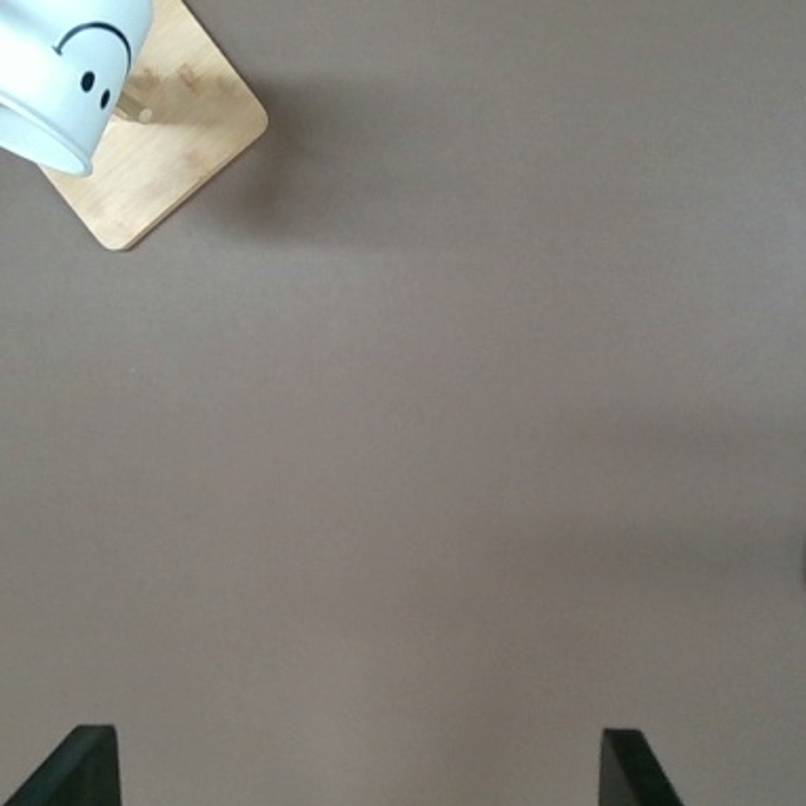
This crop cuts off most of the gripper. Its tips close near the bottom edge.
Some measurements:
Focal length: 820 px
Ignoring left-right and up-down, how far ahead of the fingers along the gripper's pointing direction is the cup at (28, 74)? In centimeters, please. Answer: 18.6 centimeters ahead.
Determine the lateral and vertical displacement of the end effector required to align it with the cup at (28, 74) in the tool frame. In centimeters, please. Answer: It's 14.7 centimeters to the left and 20.5 centimeters up in the gripper's frame.
